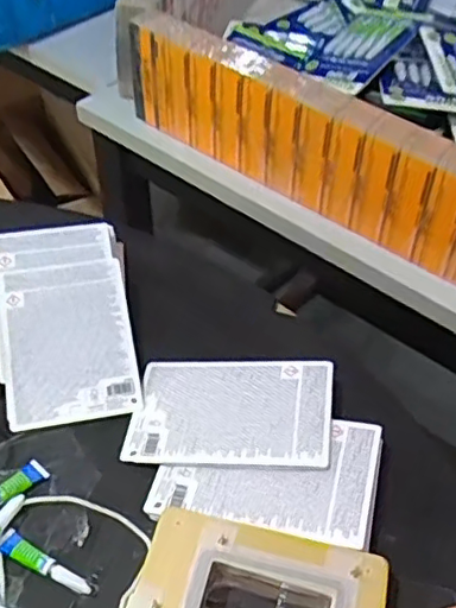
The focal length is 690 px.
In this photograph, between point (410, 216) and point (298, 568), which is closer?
point (298, 568)

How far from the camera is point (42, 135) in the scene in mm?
1594

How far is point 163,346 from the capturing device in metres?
0.715

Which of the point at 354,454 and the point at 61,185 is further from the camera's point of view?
the point at 61,185

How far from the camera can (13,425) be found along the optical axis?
576 mm

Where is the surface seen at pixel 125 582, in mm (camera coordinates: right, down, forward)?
(-76, 206, 480)

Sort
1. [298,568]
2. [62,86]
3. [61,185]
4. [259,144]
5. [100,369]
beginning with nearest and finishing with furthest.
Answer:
[298,568]
[100,369]
[259,144]
[62,86]
[61,185]

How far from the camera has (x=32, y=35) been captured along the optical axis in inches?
41.38

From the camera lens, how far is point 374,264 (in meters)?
0.732

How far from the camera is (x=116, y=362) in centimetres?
61.7

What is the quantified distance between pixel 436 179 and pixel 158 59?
1.198 feet

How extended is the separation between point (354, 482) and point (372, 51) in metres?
0.591

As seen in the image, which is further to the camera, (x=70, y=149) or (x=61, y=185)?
(x=70, y=149)

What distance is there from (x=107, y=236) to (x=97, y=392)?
6.91 inches

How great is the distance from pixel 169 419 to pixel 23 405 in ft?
0.419

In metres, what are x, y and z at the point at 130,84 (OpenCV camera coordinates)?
(-0.124, -0.265, 0.922)

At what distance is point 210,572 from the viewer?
0.457 meters

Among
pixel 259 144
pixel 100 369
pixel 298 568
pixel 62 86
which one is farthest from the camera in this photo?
pixel 62 86

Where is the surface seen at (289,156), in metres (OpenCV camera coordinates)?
(0.065, -0.151, 0.773)

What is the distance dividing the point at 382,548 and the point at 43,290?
38.4 cm

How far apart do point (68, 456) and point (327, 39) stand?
70.4 cm

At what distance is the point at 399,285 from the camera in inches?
28.33

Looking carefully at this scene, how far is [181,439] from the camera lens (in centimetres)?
56.0
